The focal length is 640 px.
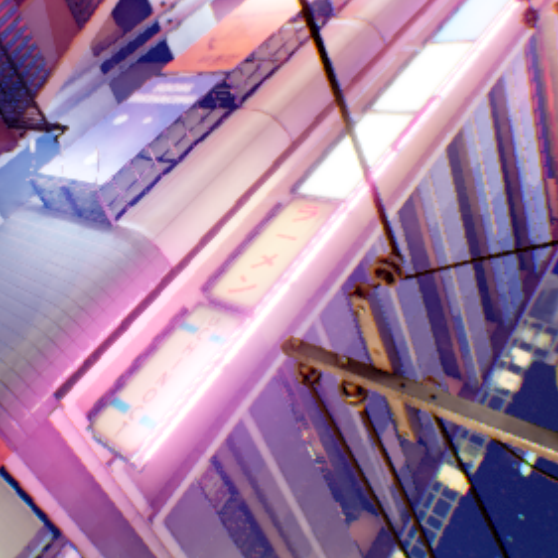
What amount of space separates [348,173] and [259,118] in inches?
94.7

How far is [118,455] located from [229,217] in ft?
17.3

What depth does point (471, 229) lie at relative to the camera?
25.5 metres

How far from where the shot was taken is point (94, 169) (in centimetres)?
1330

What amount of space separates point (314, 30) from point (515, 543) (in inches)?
2584

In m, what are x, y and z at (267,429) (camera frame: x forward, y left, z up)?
(16.51, 0.45, -3.59)

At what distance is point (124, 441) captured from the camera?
11.2 meters

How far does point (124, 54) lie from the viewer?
20.0 meters

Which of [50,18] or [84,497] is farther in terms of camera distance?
[84,497]

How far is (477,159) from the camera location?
22881mm

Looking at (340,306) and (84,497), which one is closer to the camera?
(84,497)

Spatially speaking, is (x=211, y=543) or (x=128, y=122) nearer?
(x=128, y=122)

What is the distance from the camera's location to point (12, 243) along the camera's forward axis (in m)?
13.9

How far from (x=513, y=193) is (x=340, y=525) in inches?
573

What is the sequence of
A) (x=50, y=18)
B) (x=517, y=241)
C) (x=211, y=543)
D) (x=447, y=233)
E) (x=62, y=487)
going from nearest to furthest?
(x=50, y=18) → (x=62, y=487) → (x=211, y=543) → (x=447, y=233) → (x=517, y=241)

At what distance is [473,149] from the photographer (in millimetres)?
22506

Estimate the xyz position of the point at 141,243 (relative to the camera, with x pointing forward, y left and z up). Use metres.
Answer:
(12.62, 2.79, 0.74)

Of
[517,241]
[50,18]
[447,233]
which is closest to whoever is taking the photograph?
[50,18]

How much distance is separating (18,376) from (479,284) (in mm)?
20596

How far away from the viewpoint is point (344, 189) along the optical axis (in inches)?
575

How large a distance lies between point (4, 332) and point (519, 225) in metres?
22.5

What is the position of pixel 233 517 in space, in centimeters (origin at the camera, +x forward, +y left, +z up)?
(1909, 148, -657)

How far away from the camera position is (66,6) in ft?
35.9
